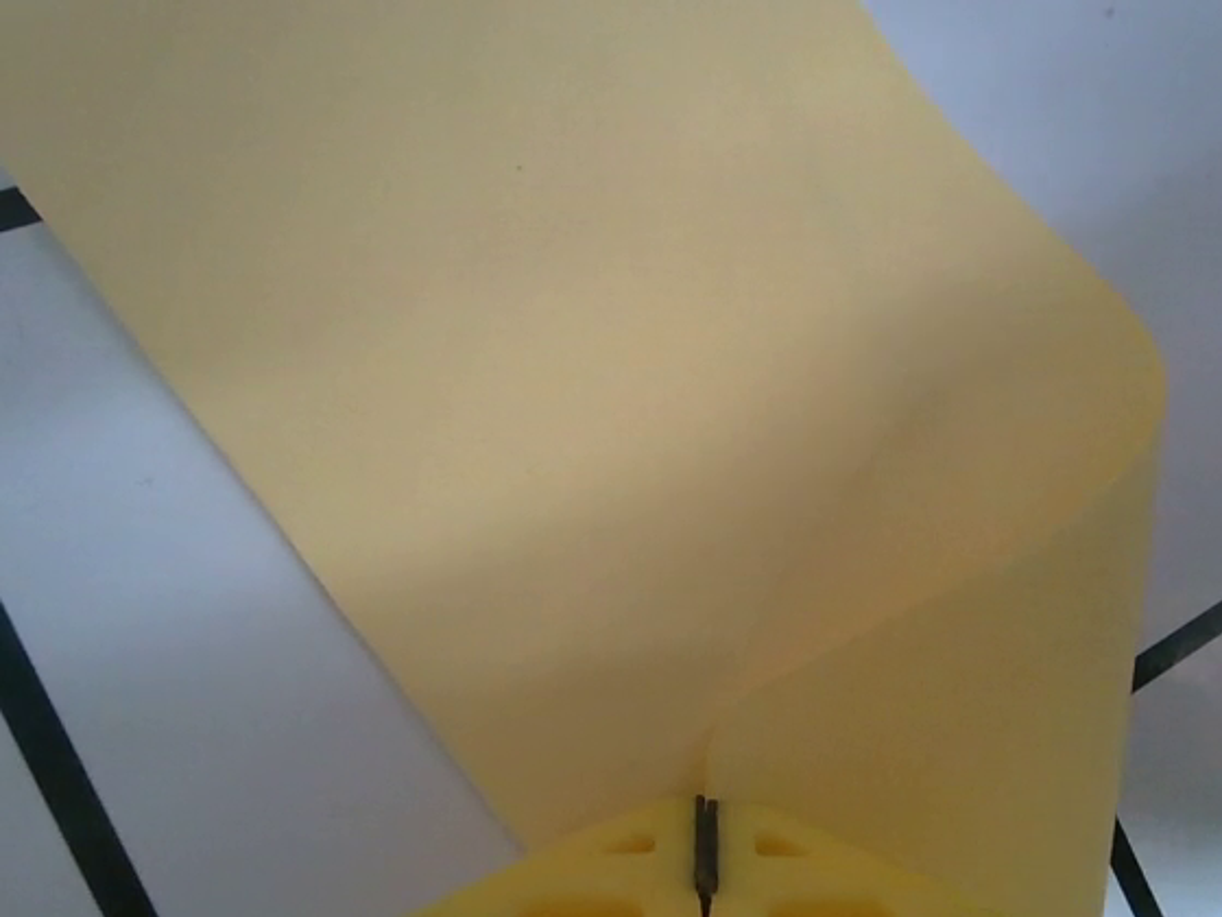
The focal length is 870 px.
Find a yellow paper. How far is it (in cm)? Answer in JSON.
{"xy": [671, 398], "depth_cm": 9.9}
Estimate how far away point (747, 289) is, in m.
0.104
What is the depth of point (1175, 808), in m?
0.113
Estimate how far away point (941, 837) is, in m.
0.102
